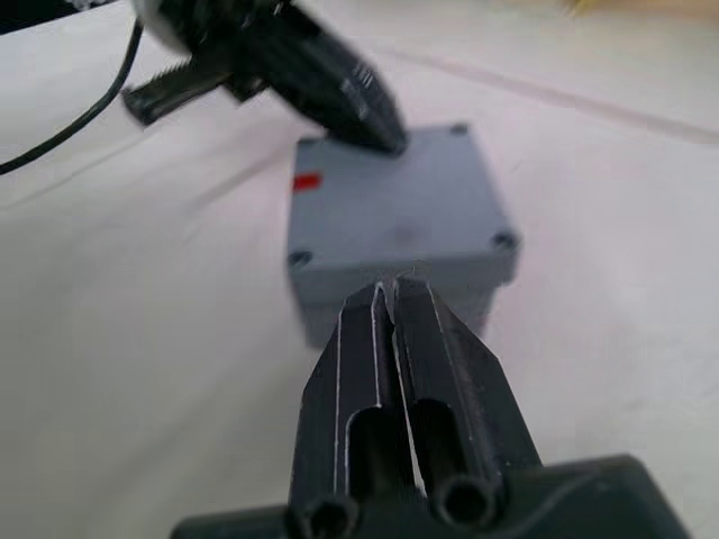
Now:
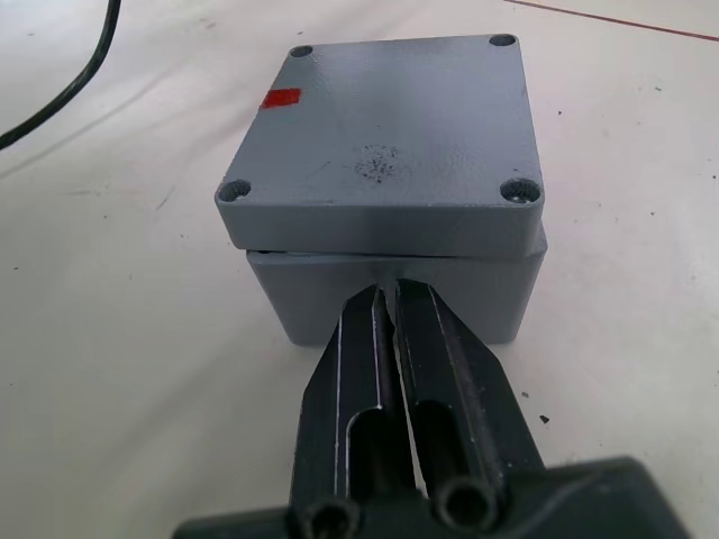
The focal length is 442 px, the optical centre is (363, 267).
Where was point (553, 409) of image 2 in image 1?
hidden
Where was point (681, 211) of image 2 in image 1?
[579, 260]
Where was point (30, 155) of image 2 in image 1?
[54, 198]
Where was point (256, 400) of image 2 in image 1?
[265, 399]
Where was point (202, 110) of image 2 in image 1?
[206, 165]
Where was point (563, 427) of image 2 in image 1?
hidden
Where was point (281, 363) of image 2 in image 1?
[283, 371]
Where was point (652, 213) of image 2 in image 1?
[559, 261]
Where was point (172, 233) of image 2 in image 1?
[188, 269]
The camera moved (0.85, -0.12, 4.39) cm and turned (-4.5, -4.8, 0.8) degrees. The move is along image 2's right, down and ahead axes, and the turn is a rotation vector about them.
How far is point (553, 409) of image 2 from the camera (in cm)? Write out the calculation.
Same point in image 1: hidden, so can't triangulate
Depth by eye ≈ 11.2 cm
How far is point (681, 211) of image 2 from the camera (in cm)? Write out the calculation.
Same point in image 1: (579, 260)
Lens distortion: small
Without the rotation = (579, 260) rotated by (4.5, 4.8, -0.8) degrees = (628, 221)
Shift in x = 628 - 681 = -53 px
Pixels from centre = 628 - 363 = 265 px
Depth = (focal length · move right - pixels from centre · move ahead) / shift = (442 · 0.85 - 265 · 4.39) / (-53) = (375.7 - 1163.35) / (-53) = -787.65 / (-53) = 14.9 cm
